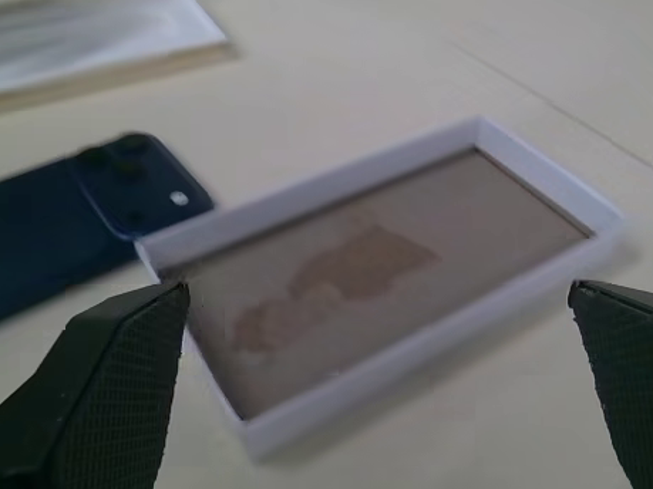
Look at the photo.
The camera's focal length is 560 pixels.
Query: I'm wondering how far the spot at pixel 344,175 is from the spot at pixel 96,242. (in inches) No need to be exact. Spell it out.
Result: four inches
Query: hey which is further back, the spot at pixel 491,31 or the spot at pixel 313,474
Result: the spot at pixel 491,31
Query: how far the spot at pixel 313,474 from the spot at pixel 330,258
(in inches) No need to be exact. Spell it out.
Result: four inches
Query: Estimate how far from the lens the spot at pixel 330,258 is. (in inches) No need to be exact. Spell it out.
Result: nine inches
